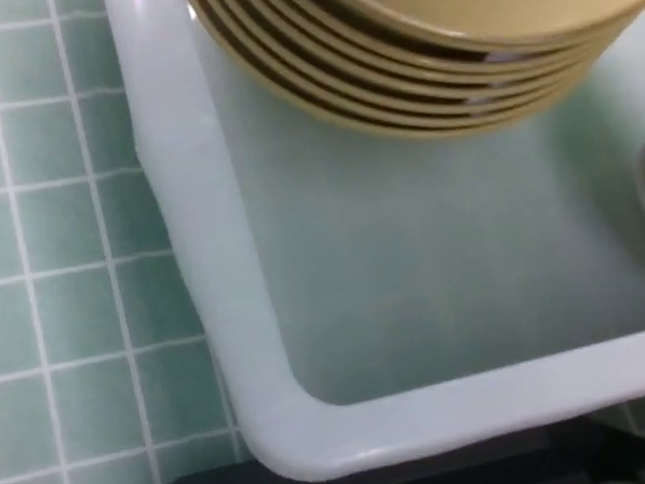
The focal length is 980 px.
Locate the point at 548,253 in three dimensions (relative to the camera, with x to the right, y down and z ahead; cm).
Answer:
(11.9, 0.6, 51.9)

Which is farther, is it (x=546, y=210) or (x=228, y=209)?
(x=546, y=210)

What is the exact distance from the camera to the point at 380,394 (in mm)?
469

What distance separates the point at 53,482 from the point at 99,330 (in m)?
0.07

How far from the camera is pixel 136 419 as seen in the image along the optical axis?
452 millimetres

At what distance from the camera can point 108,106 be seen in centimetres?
51.8

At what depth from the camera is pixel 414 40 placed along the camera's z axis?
367 millimetres

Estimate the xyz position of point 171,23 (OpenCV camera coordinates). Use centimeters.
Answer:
(-5.7, -8.2, 37.3)

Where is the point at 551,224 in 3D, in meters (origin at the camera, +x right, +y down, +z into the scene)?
(0.122, -0.009, 0.527)

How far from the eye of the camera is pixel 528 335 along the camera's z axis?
49.6 cm

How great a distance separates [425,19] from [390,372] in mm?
188

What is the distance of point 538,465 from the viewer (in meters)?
0.46

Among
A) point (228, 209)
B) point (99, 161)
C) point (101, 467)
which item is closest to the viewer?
point (228, 209)

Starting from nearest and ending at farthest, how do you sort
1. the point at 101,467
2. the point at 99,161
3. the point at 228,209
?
the point at 228,209
the point at 101,467
the point at 99,161

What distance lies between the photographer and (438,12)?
0.35 metres

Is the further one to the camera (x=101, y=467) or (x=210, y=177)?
(x=101, y=467)

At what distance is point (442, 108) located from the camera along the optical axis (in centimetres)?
40.9

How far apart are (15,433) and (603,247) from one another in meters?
0.31

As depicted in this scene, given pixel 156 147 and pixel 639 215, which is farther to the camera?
pixel 639 215

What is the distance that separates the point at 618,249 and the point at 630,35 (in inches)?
5.57

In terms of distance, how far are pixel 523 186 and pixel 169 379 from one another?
0.713ft

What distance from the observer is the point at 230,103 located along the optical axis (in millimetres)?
524

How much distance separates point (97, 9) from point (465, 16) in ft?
0.85
